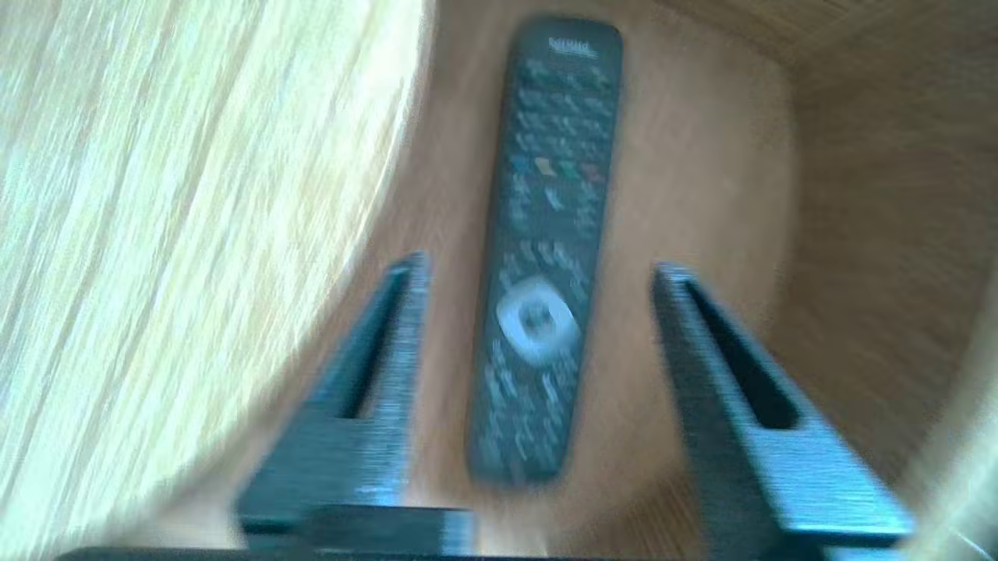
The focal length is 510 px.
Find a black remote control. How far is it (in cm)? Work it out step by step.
Location: (550, 155)
Opposite edges: (487, 245), (598, 259)
Apparent size = √((598 - 487)² + (259 - 245)²) = 112 px
Physical size ≈ 4.6 cm
Distance = focal length · physical size / apparent size = 510 · 4.6 / 112 = 20.9 cm
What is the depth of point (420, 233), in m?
0.220
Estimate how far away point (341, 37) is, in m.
0.120
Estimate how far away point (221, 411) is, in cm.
12.9
